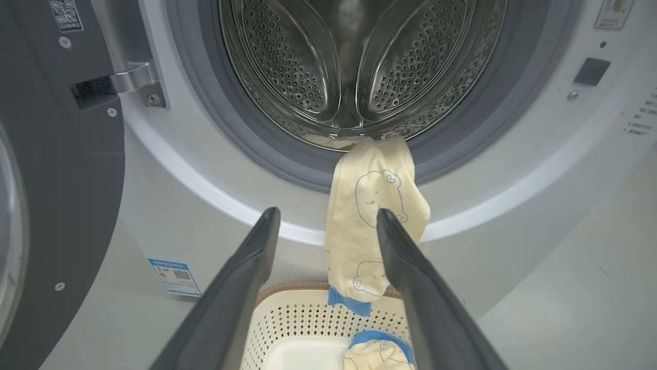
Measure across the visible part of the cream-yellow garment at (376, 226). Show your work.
Real size ≈ 21.1 cm
Edge pixels: (368, 301), (387, 139)
Apparent size = √((387 - 368)² + (301 - 139)²) = 163 px
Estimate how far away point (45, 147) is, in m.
0.15
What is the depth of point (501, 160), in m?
0.27
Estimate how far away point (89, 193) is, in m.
0.19
